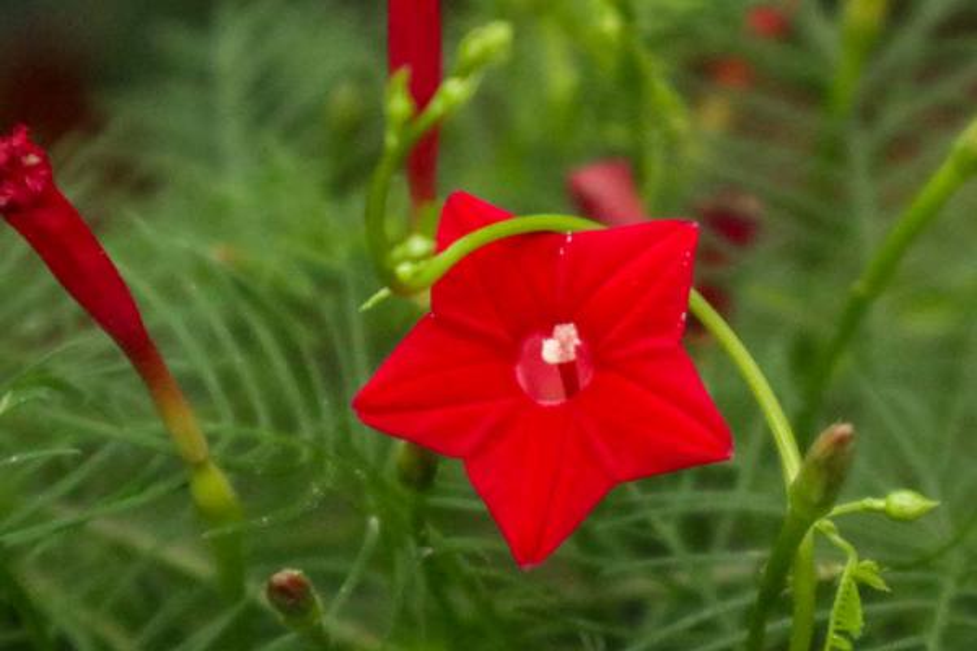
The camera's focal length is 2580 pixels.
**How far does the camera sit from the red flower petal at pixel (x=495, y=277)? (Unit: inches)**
Around 5.8 in

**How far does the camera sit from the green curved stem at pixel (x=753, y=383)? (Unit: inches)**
Around 5.9 in

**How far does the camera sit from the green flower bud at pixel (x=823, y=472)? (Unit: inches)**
Around 5.3 in

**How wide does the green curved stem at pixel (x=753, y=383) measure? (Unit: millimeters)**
Around 1 mm

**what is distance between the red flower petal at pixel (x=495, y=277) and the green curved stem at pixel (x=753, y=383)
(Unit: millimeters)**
Around 16 mm

